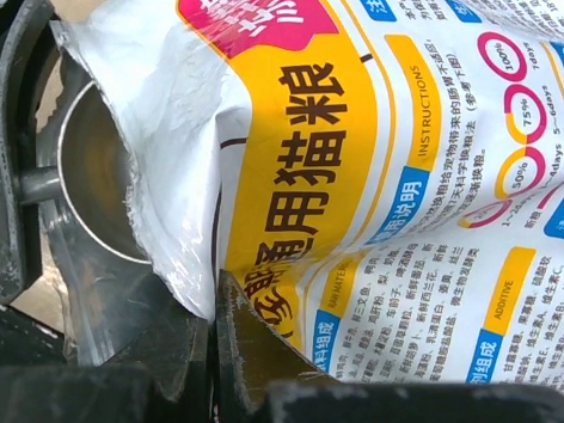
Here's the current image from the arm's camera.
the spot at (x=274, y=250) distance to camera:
0.148 metres
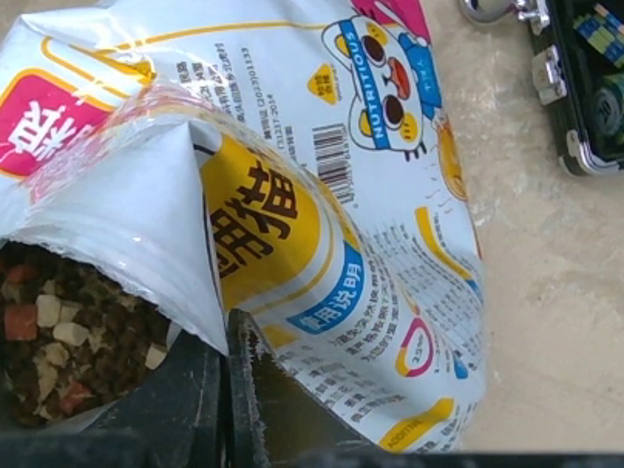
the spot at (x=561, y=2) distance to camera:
0.382 metres
